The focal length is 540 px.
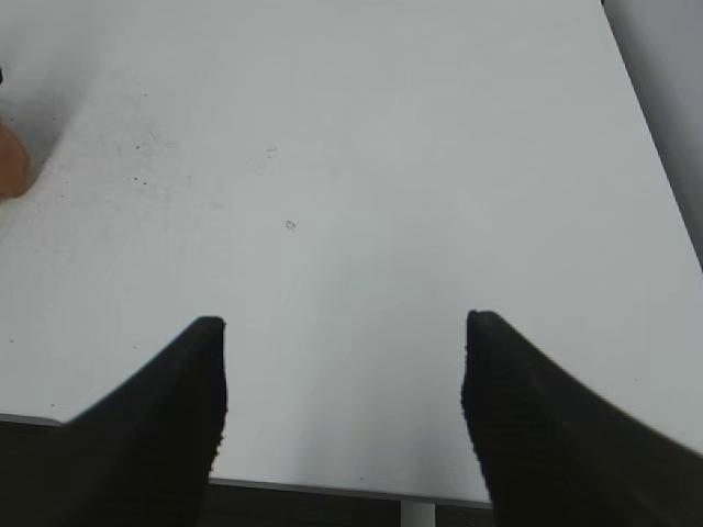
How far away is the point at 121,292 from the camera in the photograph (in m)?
0.37

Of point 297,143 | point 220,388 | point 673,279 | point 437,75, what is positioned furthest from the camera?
point 437,75

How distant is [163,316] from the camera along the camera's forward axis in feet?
1.18

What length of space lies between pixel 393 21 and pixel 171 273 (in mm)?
371

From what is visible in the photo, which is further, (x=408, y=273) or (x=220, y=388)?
(x=408, y=273)

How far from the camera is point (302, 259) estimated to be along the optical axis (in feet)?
1.29

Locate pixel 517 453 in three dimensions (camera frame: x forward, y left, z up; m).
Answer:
(0.091, -0.028, -0.035)

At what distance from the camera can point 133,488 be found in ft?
0.23

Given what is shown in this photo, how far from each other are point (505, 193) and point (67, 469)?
0.42 m

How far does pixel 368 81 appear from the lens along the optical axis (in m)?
0.52

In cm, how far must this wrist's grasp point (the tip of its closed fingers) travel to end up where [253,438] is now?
22.4

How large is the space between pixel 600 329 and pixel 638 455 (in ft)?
1.10

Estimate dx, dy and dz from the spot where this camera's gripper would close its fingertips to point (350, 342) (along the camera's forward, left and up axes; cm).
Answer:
(23.7, 0.1, -4.0)

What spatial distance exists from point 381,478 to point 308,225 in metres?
0.19

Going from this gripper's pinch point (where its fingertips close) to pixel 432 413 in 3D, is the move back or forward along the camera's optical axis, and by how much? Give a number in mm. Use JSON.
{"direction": "forward", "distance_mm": 213}

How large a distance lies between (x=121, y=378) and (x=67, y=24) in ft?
1.30

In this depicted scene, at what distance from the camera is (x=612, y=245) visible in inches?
16.53

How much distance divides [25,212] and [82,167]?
0.06 metres

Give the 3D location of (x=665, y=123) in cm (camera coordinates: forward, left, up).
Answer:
(53.0, -30.3, 11.7)

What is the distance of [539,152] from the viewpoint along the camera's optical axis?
47.6cm

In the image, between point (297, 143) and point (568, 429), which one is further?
point (297, 143)

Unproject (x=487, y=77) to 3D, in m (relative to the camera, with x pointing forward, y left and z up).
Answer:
(0.535, -0.131, 0.164)

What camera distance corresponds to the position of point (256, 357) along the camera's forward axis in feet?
1.14

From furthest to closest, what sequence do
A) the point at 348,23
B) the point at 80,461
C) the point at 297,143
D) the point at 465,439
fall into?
the point at 348,23 → the point at 297,143 → the point at 465,439 → the point at 80,461

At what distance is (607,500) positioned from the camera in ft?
0.20

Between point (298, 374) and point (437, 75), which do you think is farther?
point (437, 75)

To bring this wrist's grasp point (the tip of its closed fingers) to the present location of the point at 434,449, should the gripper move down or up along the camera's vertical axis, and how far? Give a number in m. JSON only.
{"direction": "down", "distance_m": 0.097}
